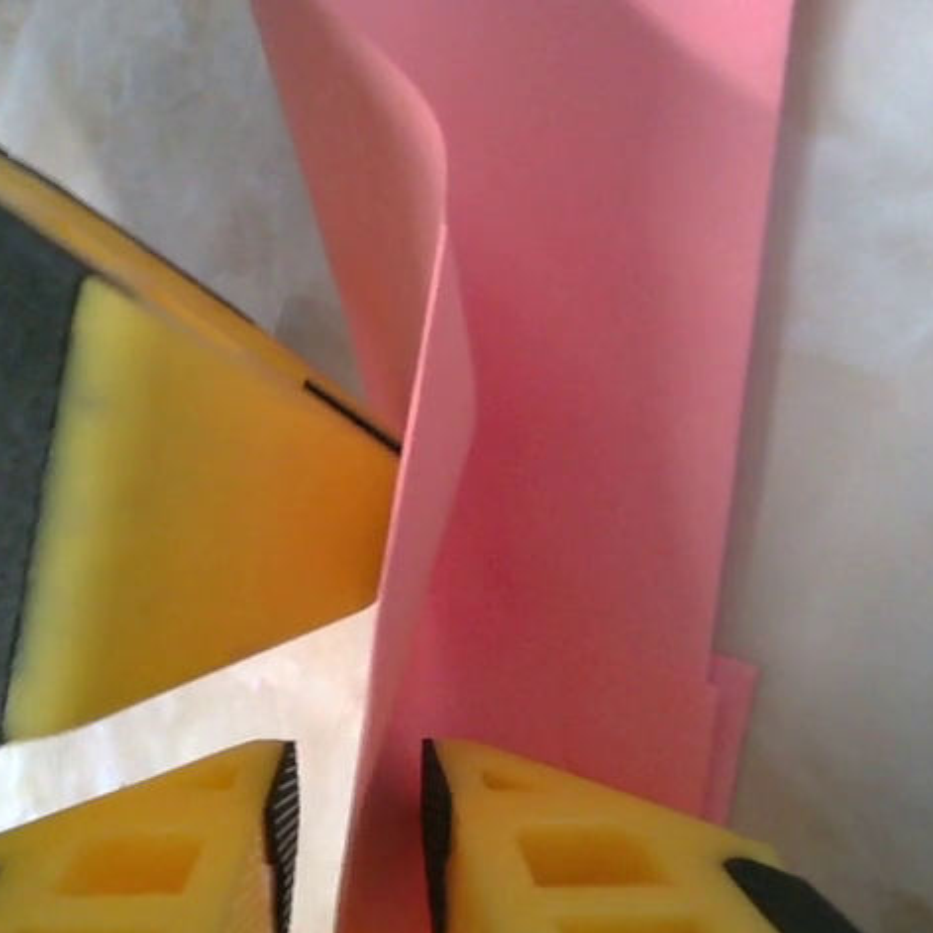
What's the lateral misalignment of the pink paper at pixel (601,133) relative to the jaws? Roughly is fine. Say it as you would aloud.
Right one inch.

